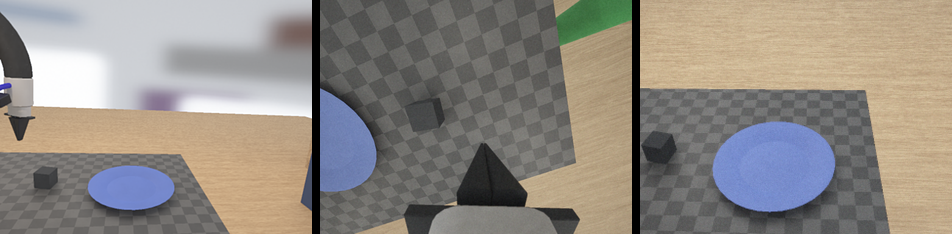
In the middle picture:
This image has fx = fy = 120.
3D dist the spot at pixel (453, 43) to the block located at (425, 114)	5.0 inches
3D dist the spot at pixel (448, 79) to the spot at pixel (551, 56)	7.4 inches
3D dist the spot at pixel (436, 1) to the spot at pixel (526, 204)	63.0 inches
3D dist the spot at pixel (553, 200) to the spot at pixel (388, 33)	66.9 inches
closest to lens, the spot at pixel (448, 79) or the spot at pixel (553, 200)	the spot at pixel (448, 79)
